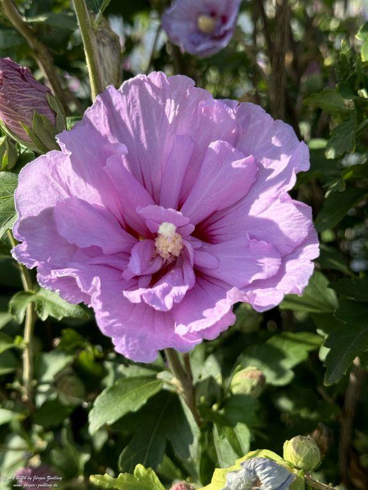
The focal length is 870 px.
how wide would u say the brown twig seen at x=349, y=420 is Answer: 0.5 centimetres
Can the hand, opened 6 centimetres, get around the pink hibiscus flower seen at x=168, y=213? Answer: No
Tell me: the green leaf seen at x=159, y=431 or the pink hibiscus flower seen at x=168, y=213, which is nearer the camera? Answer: The pink hibiscus flower
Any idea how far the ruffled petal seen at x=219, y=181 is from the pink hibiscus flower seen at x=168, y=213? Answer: 1.9 centimetres
